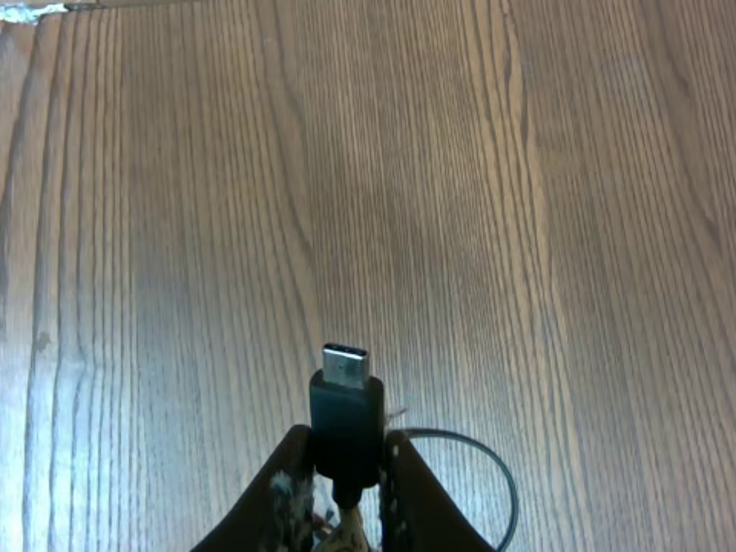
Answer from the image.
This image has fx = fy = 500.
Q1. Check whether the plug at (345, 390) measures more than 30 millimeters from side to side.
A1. nope

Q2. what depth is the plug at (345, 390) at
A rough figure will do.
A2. Around 9 centimeters.

